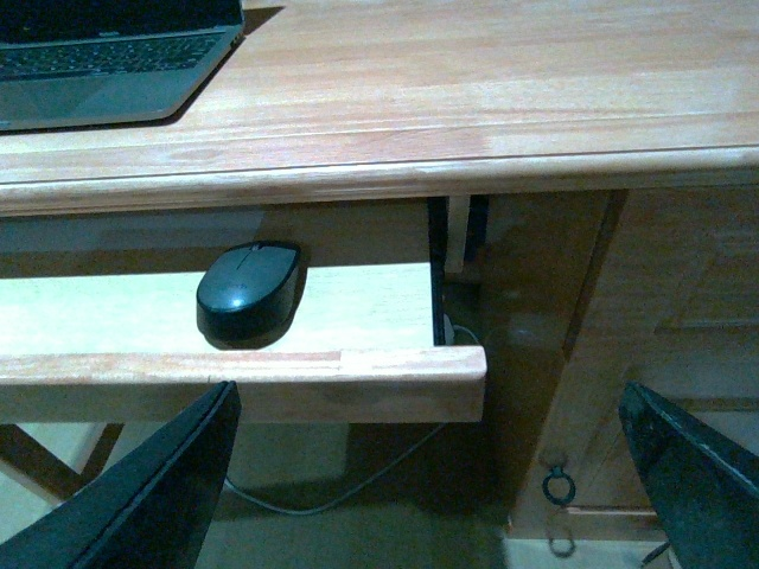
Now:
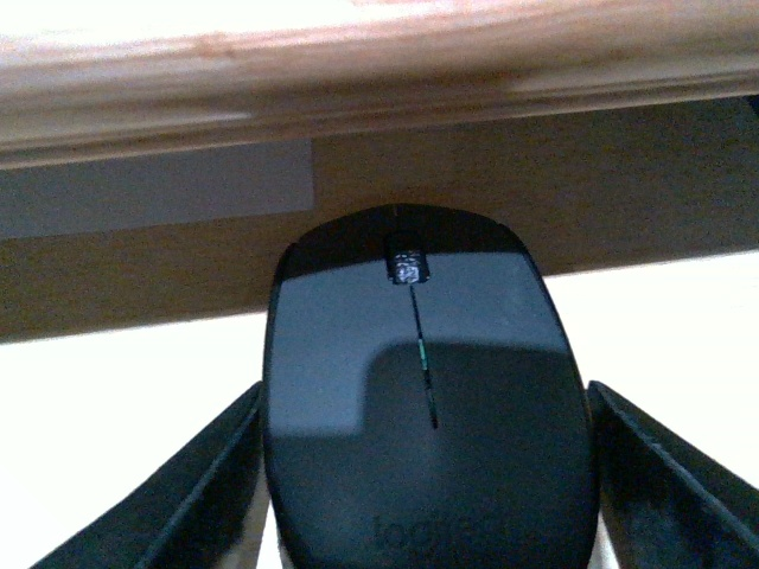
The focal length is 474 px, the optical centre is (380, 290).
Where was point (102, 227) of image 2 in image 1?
[178, 247]
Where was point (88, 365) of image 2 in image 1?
[160, 282]
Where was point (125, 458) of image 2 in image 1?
[162, 305]
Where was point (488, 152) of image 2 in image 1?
[315, 233]
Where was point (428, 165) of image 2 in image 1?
[292, 235]
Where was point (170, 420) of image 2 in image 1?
[179, 297]
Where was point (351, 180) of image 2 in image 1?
[264, 239]
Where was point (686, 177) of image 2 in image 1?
[385, 243]
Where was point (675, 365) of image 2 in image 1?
[347, 296]
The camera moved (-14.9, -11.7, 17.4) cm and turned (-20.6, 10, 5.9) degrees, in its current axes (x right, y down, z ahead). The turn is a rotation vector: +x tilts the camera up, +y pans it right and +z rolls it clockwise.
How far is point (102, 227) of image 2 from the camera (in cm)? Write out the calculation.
Same point in image 1: (178, 247)
Lens distortion: small
Without the rotation = (178, 247) rotated by (20.6, -10, -5.9) degrees = (28, 78)
Shift in y = 78 − 227 = -149 px
Pixels from centre = 78 − 290 = -212 px
Depth = (focal length × move down − pixels from centre × move ahead) ÷ shift = (474 × (-11.7) − (-212) × 17.4) ÷ (-149) = (-5545.8 − (-3688.8)) ÷ (-149) = -1857 ÷ (-149) = 12.5 cm
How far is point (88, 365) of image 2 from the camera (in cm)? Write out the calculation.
Same point in image 1: (160, 282)
Lens distortion: small
Without the rotation = (160, 282) rotated by (20.6, -10, -5.9) degrees = (19, 124)
Shift in y = 124 − 365 = -241 px
Pixels from centre = 124 − 290 = -166 px
Depth = (focal length × move down − pixels from centre × move ahead) ÷ shift = (474 × (-11.7) − (-166) × 17.4) ÷ (-241) = (-5545.8 − (-2888.4)) ÷ (-241) = -2657.4 ÷ (-241) = 11.0 cm
